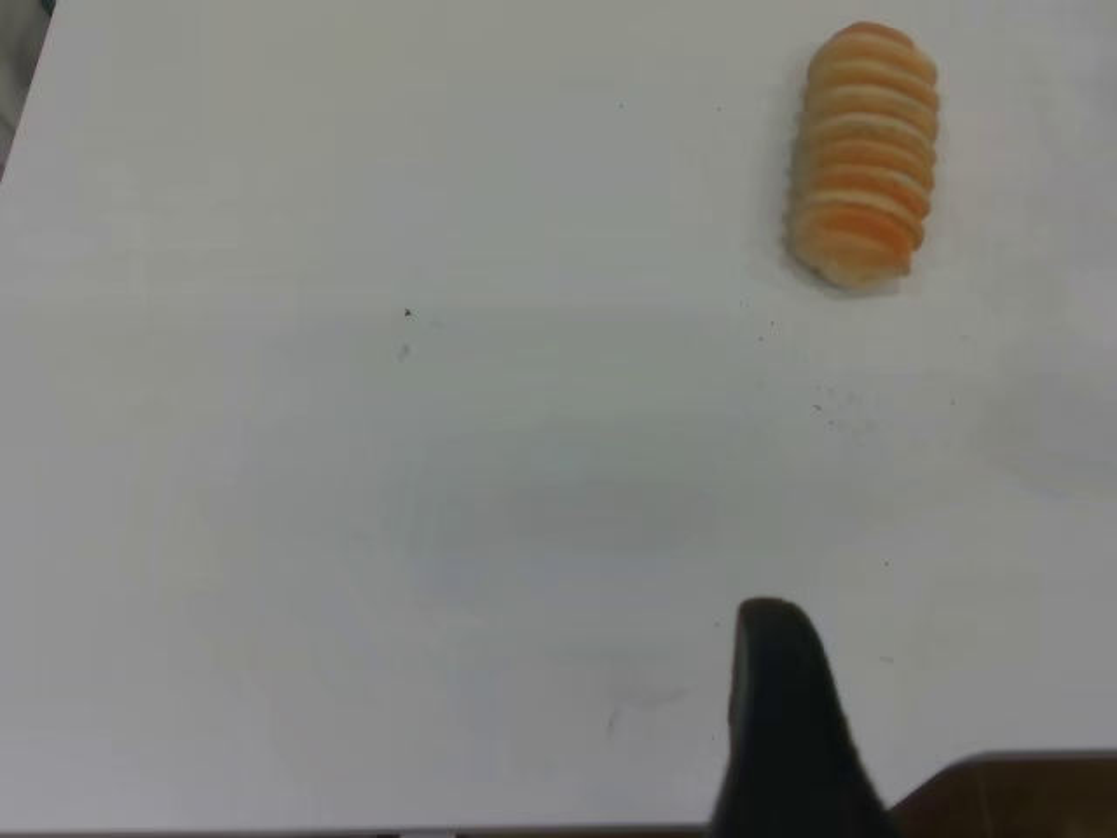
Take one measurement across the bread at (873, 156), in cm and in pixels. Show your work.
Physical size ≈ 6.4 cm
Edges: (796, 149), (933, 162)
Size in the image = √((933 - 796)² + (162 - 149)²) = 138 px
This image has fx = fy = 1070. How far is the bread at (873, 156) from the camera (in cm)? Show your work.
Depth = focal length · physical size / size in the image = 1070 · 6.4 / 138 = 49.6 cm
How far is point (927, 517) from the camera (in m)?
0.461
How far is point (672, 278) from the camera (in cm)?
51.8
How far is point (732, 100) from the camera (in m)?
0.567
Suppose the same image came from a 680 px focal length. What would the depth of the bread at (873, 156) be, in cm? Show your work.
Depth = focal length · physical size / size in the image = 680 · 6.4 / 138 = 31.5 cm
